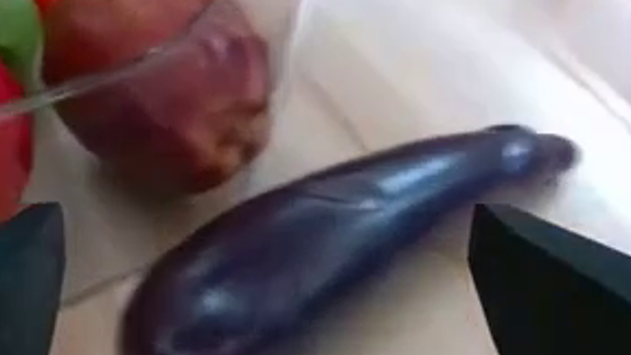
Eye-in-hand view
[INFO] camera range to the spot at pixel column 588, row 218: 24.6 cm
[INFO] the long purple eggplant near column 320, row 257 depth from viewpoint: 18.2 cm
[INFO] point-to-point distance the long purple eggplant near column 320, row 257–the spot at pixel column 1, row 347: 11.1 cm
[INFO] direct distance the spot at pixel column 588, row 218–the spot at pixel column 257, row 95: 11.9 cm
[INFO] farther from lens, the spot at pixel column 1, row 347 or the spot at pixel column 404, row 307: the spot at pixel column 404, row 307
